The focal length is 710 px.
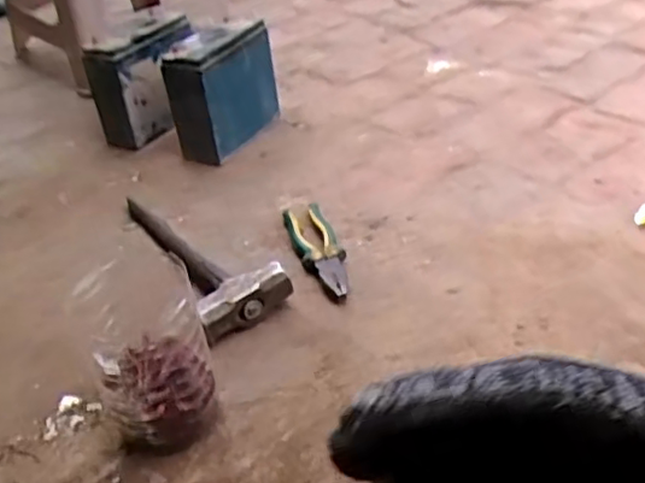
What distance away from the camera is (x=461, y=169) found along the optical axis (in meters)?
1.009

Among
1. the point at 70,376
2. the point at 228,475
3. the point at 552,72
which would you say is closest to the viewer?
the point at 228,475

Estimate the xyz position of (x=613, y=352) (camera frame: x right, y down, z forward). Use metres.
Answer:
(0.284, 0.108, 0.698)

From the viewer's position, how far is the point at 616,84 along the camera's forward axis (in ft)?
3.937

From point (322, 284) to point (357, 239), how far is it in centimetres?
10.7

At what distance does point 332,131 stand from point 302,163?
0.392 ft

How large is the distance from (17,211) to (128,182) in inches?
6.38

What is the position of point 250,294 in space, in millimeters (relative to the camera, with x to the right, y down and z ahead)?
(-77, 57, 763)

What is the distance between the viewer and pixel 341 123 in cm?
118.6

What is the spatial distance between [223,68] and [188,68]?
0.166ft

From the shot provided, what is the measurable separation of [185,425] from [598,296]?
0.450 m

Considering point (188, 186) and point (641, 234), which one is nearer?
point (641, 234)

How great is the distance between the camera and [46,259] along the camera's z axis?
931 mm

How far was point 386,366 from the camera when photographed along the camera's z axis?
0.730 meters

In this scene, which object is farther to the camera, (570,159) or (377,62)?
(377,62)

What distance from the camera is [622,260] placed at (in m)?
0.816

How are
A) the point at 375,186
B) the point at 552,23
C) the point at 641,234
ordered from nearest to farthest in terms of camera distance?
the point at 641,234, the point at 375,186, the point at 552,23

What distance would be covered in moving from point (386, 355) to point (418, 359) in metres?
0.035

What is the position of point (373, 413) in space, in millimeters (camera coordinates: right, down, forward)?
(11, 38, 158)

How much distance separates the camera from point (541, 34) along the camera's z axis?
1.428 m

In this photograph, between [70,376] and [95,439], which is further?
[70,376]

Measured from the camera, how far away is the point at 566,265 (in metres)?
0.815

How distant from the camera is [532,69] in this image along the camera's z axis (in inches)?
51.14
